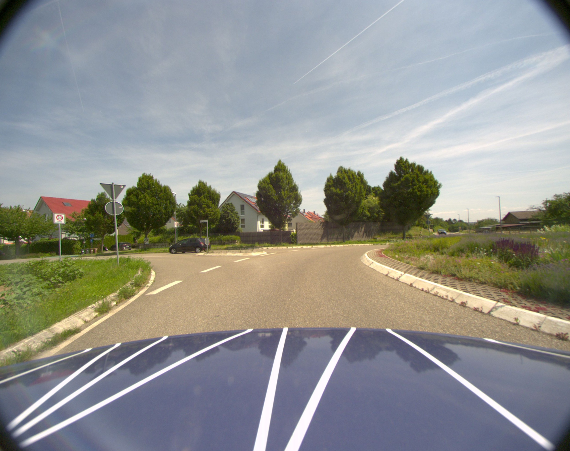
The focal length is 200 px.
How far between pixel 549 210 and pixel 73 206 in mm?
98361

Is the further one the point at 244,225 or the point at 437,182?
the point at 244,225

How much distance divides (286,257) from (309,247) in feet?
28.6

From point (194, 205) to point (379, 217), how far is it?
2790cm

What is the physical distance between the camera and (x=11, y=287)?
9.66 meters

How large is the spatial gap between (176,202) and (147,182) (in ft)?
12.6

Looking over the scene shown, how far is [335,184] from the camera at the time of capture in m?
24.0

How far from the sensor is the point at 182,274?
27.4ft

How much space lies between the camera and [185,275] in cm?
826

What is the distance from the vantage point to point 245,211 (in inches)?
1570

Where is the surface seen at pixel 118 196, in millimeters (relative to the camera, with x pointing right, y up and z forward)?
(-7286, 1329, 8681)

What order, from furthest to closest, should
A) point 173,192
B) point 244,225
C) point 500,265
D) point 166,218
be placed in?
1. point 244,225
2. point 173,192
3. point 166,218
4. point 500,265

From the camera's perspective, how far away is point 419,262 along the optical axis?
772 cm

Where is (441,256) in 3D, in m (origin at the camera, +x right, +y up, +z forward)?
(6.48, -1.18, 8.34)

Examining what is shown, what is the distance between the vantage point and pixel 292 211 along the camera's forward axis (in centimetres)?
2140

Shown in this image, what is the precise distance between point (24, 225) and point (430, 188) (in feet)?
175

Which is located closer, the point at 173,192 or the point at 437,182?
the point at 437,182

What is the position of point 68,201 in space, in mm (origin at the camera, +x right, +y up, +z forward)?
(-47194, 5697, 43374)

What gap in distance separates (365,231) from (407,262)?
2515cm

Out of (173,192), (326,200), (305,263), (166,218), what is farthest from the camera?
(173,192)

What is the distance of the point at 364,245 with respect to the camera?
22460 mm

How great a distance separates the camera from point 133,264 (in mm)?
8477

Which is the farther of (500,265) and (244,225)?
(244,225)
